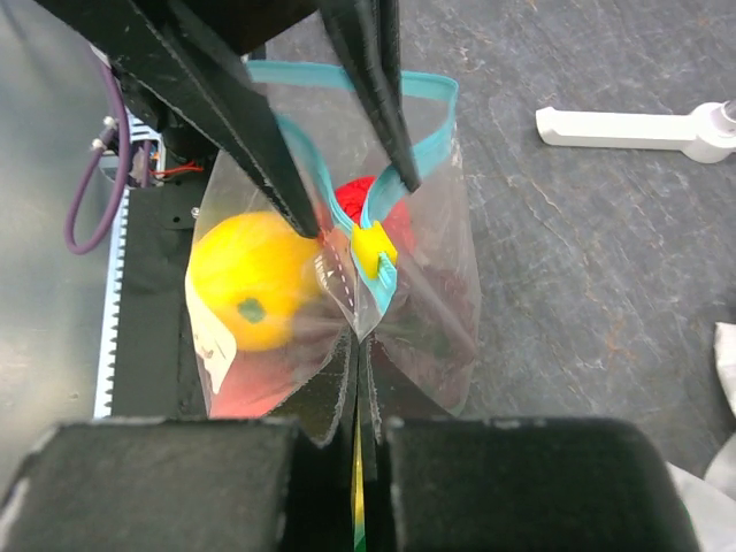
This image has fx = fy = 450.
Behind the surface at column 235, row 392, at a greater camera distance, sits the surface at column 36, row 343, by 163 millimetres.
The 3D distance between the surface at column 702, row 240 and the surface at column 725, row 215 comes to 42 millimetres.
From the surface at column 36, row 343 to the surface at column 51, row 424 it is 73 millimetres.
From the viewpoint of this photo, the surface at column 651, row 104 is 493 millimetres away.
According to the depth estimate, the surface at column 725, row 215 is 446 millimetres from the camera.
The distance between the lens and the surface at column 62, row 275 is 406 millimetres.
